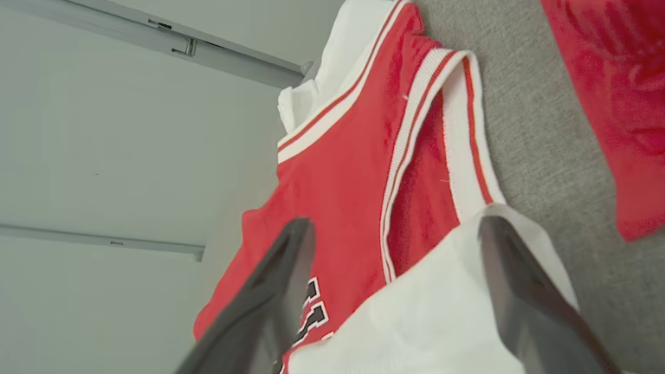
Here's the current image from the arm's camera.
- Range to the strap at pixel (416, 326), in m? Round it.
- Close to 0.14m.
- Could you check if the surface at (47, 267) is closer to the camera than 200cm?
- yes
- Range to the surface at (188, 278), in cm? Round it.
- 154cm from the camera.
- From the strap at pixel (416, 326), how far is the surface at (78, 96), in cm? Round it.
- Looks like 91cm.
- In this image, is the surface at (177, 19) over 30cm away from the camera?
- yes
